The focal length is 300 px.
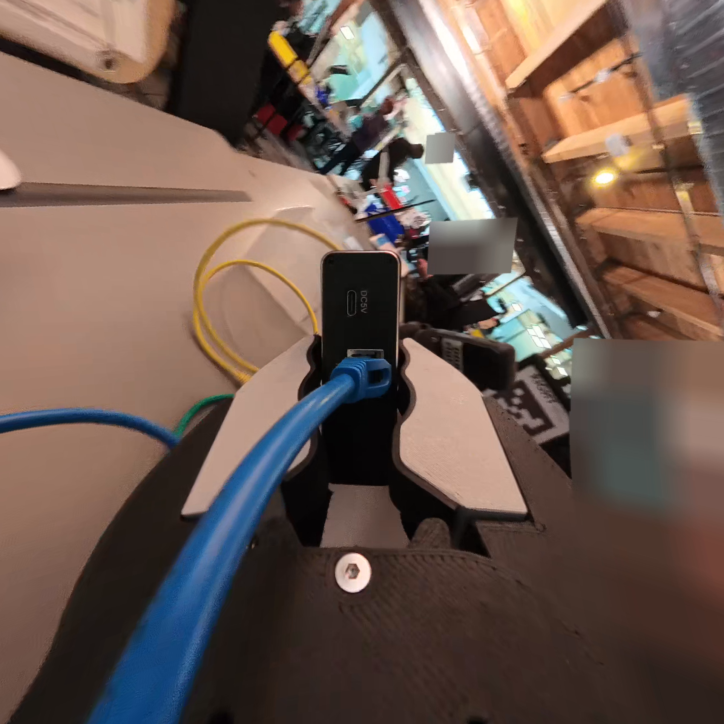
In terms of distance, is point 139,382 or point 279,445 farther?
point 139,382

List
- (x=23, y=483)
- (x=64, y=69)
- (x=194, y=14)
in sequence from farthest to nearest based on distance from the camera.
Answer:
(x=194, y=14) → (x=64, y=69) → (x=23, y=483)

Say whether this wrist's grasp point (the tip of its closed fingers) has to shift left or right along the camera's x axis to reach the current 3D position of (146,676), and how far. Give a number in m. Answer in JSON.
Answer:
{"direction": "left", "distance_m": 0.026}

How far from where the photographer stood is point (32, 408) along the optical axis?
0.188 m

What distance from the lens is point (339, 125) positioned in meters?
4.515

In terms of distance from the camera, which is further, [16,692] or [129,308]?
[129,308]

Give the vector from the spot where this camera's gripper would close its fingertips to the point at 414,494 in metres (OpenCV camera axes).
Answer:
(0.013, 0.039, -0.074)

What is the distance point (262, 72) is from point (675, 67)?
3703mm

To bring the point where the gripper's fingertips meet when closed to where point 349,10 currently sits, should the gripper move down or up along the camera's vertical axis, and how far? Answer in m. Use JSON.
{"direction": "up", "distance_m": 5.431}

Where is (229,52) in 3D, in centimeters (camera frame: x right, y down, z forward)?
(-33.9, -79.4, 77.9)

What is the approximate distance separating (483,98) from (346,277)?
21.325ft

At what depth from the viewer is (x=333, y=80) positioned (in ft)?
15.484

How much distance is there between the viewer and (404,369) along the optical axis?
0.105 meters

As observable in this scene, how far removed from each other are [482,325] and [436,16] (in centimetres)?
449.9

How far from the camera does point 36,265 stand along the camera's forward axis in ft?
0.767

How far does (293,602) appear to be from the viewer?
0.047 metres

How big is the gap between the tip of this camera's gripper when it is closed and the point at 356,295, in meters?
0.043

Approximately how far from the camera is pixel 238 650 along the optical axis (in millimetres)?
42

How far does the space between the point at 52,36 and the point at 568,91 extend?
616.6 centimetres

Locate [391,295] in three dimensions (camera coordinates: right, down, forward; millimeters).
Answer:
(10, -23, 103)

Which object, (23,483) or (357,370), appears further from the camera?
(23,483)

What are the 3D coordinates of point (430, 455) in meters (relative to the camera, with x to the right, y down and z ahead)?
(0.017, 0.023, 0.075)

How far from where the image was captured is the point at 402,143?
12.437ft

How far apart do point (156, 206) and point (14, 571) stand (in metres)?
0.392

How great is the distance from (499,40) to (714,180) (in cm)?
449.2

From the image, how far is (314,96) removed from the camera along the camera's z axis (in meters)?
3.869

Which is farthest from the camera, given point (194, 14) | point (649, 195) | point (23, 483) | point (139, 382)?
point (649, 195)
